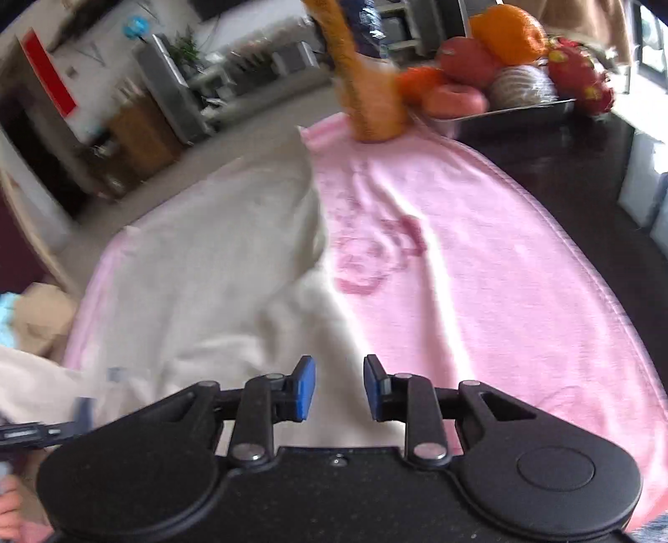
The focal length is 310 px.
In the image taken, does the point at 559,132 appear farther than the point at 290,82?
No

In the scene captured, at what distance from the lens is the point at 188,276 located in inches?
13.41

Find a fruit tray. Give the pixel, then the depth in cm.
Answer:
(509,113), 29.7 cm

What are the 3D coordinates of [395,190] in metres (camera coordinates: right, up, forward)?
(0.058, 0.107, 0.321)

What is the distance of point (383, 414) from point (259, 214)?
1.062 feet

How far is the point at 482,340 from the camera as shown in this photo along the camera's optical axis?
0.644 ft

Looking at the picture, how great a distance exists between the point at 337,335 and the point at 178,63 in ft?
7.808

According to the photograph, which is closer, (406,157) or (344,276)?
(344,276)

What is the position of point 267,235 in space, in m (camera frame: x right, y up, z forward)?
(-0.082, 0.059, 0.333)

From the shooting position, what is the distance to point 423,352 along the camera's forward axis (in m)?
0.201

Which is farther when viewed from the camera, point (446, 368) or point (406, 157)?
point (406, 157)

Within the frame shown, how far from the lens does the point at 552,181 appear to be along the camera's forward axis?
10.28 inches

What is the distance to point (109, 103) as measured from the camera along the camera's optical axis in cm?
158.4

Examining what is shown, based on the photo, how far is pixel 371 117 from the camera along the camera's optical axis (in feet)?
1.193

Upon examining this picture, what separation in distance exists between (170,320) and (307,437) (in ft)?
0.697

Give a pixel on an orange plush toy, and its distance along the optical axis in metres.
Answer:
(372, 96), 0.339 metres

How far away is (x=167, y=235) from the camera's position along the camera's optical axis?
42.6cm

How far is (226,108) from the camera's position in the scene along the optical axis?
1.854m

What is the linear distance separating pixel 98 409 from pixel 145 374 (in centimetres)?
9.8
